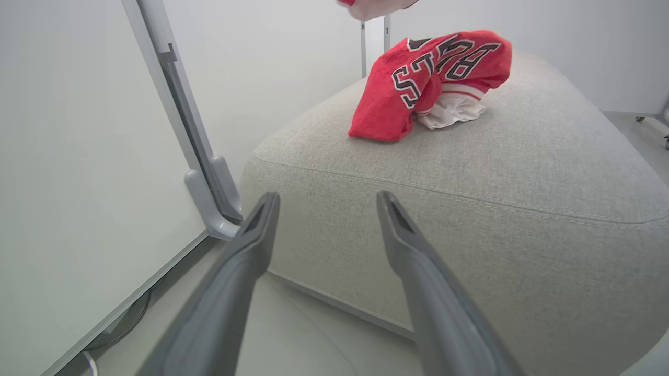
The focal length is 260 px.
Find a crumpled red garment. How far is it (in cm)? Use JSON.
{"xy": [417, 83], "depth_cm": 29.5}
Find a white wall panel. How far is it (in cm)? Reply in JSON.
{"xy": [78, 157], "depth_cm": 40.2}
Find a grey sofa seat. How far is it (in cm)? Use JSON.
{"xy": [497, 173], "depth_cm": 26.3}
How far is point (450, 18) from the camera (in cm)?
108.2
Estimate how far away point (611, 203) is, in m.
0.218
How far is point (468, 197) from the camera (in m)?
0.259
